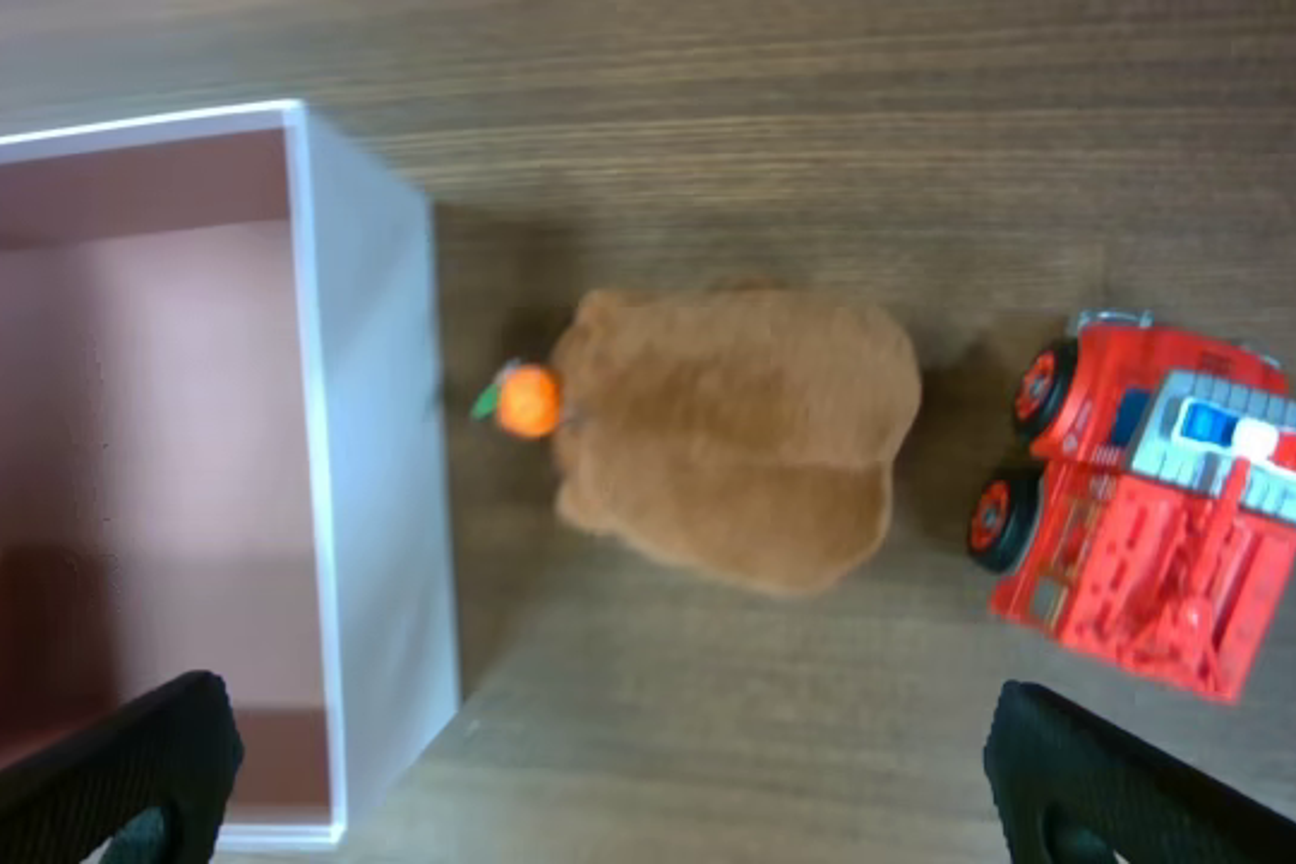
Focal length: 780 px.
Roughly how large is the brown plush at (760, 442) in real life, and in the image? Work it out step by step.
Actual size ≈ 9.6 cm
Edge pixels: (555, 442), (901, 442)
Apparent size = 901 − 555 = 346 px
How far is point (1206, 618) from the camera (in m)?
0.188
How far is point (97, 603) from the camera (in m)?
0.307
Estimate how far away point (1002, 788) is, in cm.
9.2
